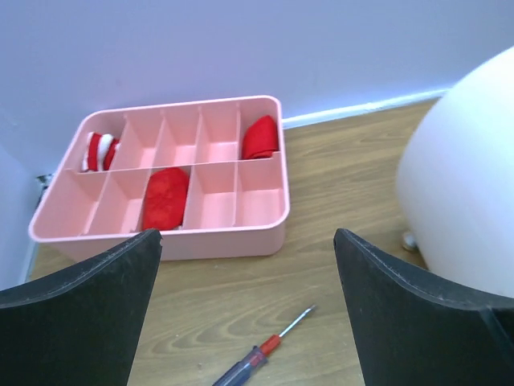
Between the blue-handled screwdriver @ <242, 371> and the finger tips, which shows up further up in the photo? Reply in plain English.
The finger tips are further up in the photo.
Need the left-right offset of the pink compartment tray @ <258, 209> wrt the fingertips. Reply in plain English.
0.5 cm to the right to line up with the pink compartment tray @ <258, 209>.
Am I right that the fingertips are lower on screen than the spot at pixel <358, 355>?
No.
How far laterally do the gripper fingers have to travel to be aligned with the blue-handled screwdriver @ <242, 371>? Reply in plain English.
1.1 cm to the left, approximately.
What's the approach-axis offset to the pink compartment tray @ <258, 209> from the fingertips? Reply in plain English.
The pink compartment tray @ <258, 209>: 19.2 cm.
